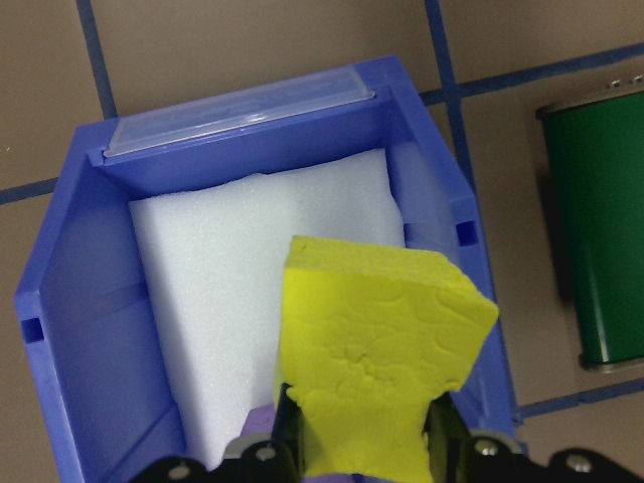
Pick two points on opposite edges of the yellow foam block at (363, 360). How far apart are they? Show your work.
Actual size ~ 5.6 cm
Edge pixels: (278, 353), (471, 369)
Size in pixels = sqrt((471 - 278)**2 + (369 - 353)**2) = 194 px
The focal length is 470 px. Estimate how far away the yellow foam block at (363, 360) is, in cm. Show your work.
Distance = focal length * actual size / size in pixels = 470 * 5.6 / 194 = 13.6 cm
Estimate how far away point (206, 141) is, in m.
0.270
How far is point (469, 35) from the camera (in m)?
0.327
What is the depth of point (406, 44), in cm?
32.7
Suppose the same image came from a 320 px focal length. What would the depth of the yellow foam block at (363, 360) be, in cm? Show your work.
Distance = focal length * actual size / size in pixels = 320 * 5.6 / 194 = 9.2 cm
